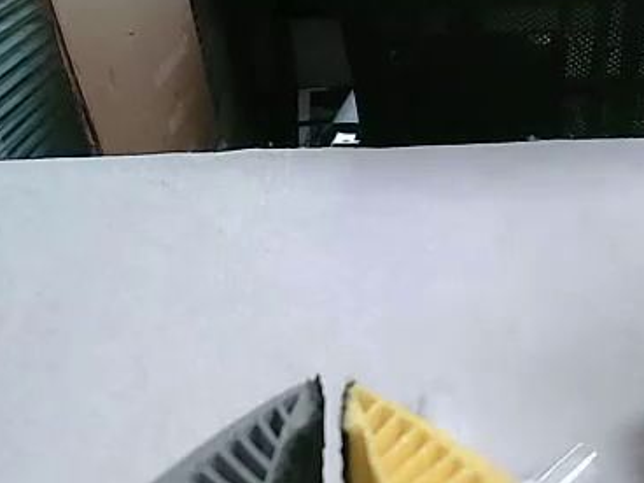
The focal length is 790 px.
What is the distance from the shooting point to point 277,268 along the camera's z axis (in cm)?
43.9

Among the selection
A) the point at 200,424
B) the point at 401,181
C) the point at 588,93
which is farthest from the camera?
the point at 588,93

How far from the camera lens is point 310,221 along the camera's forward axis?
18.68 inches

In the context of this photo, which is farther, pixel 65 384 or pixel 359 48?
pixel 359 48

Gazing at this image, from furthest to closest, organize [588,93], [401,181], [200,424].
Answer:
[588,93] > [401,181] > [200,424]

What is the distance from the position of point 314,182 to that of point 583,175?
0.561 ft

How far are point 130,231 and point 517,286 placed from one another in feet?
0.785

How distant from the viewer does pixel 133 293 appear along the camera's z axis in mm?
439

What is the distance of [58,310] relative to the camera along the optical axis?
0.438 m

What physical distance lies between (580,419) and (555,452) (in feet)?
0.067

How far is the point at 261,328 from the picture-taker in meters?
0.398

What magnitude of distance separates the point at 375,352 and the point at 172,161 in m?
0.261

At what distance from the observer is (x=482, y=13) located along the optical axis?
78.4 cm

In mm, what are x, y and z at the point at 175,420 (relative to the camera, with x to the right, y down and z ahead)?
(-64, 79, 353)

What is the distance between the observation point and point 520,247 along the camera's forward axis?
0.423m

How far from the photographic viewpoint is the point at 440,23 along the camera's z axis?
802mm

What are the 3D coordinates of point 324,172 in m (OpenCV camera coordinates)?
(0.002, -0.046, 0.526)

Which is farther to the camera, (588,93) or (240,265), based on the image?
(588,93)

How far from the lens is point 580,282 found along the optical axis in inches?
15.39

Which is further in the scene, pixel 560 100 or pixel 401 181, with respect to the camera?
pixel 560 100

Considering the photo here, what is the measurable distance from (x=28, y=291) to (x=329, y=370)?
192 mm

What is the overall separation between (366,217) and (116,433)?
19.1 cm

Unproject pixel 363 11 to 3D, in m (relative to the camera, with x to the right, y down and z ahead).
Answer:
(0.043, -0.237, 0.813)
